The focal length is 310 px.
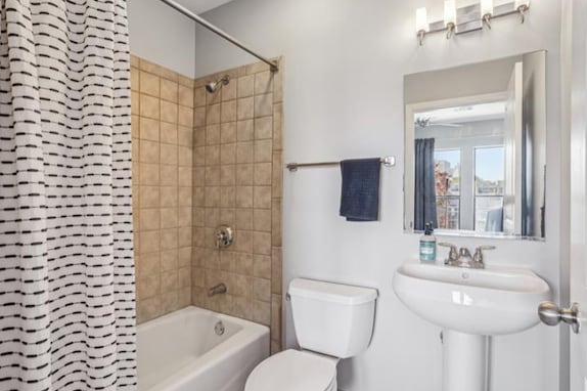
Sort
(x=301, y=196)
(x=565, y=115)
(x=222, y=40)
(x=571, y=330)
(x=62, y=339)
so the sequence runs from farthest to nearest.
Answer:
(x=222, y=40) → (x=301, y=196) → (x=565, y=115) → (x=62, y=339) → (x=571, y=330)

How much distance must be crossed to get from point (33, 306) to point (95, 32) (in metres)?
0.79

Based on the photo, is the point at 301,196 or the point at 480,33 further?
the point at 301,196

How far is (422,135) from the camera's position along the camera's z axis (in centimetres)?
158

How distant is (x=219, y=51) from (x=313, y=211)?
1.41 metres

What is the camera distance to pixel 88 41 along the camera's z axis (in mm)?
935

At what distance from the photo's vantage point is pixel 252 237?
2.08 metres

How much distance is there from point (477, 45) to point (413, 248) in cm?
103

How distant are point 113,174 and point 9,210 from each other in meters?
0.30

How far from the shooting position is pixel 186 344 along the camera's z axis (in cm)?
214

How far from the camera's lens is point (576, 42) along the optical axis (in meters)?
0.64

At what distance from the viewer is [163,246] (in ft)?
7.08

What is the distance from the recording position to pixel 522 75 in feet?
4.53

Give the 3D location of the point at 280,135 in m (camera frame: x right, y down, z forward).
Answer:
(-0.08, -0.39, 1.99)

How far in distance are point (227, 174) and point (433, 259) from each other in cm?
143

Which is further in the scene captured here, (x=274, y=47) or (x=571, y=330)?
(x=274, y=47)

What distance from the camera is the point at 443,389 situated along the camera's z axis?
1387 millimetres

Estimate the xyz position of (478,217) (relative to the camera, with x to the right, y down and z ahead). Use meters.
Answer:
(0.88, 0.11, 1.45)

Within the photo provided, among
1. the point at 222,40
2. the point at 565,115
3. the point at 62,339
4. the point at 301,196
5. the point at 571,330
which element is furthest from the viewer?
the point at 222,40

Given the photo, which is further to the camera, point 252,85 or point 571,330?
point 252,85

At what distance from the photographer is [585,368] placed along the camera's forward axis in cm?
57

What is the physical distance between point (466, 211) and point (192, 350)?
197 cm

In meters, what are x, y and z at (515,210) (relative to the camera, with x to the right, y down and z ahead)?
(1.01, 0.07, 1.38)
